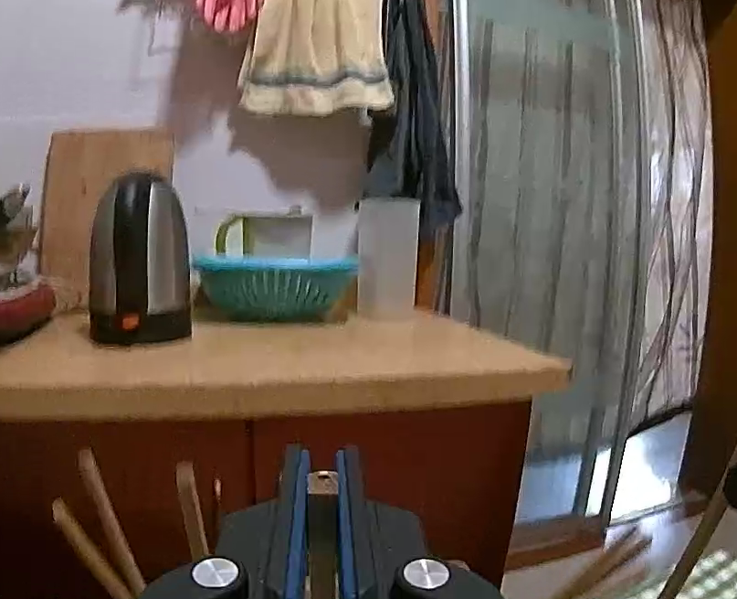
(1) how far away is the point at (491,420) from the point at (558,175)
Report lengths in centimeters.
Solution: 117.5 cm
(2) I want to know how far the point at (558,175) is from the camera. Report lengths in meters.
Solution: 1.649 m
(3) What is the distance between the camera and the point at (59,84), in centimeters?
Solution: 95.6 cm
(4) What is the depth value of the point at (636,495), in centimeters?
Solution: 195.8 cm
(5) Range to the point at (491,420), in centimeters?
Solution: 69.7 cm
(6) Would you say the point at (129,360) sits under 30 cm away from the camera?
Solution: No
